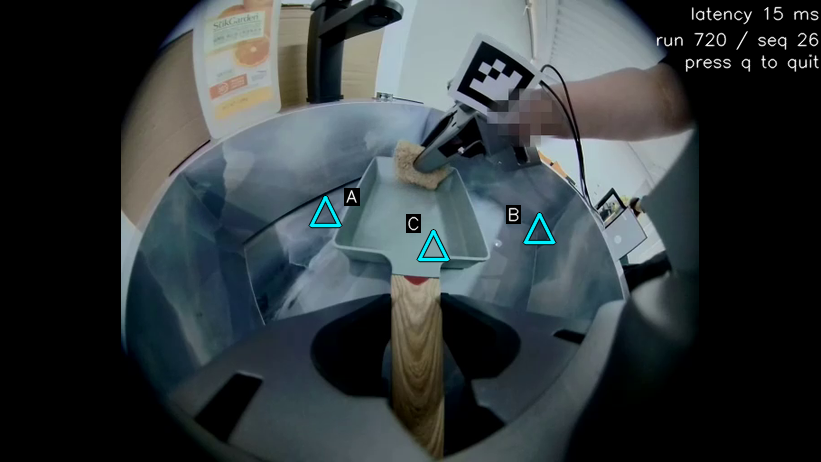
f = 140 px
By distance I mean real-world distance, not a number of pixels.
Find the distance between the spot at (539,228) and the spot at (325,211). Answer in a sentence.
The distance separating the spot at (539,228) and the spot at (325,211) is roughly 15.9 in.
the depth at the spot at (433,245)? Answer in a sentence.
The camera is separated from the spot at (433,245) by 7.0 in.
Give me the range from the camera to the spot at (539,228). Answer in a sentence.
The distance from the camera to the spot at (539,228) is 9.0 in.
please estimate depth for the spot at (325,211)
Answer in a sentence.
From where the picture was taken, the spot at (325,211) is about 7.4 in away.
